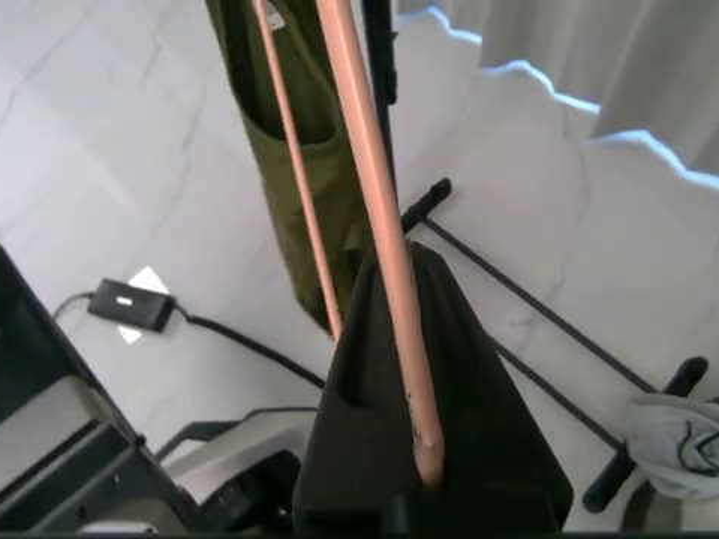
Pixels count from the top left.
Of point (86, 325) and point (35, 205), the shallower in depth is point (86, 325).
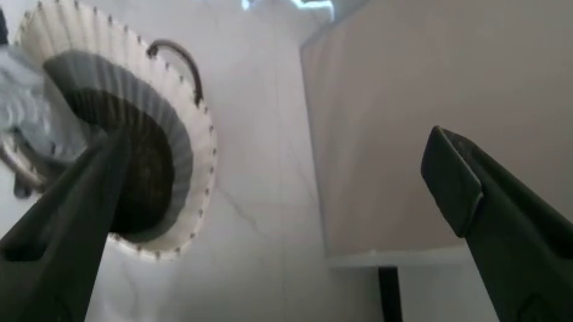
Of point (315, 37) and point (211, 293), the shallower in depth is point (211, 293).
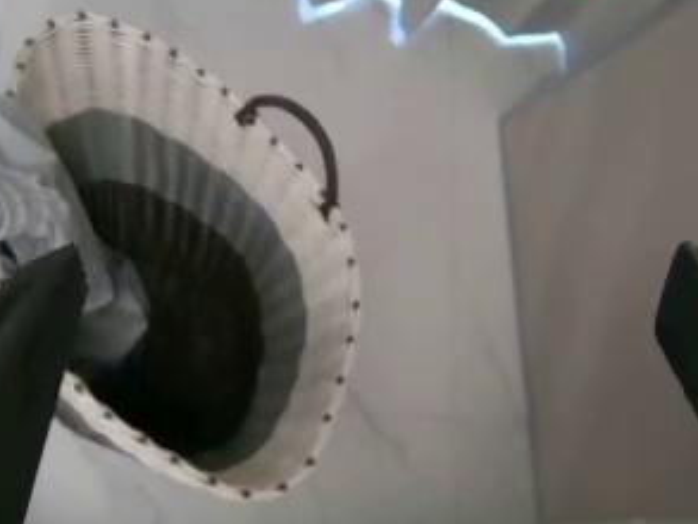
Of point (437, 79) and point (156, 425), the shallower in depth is point (156, 425).
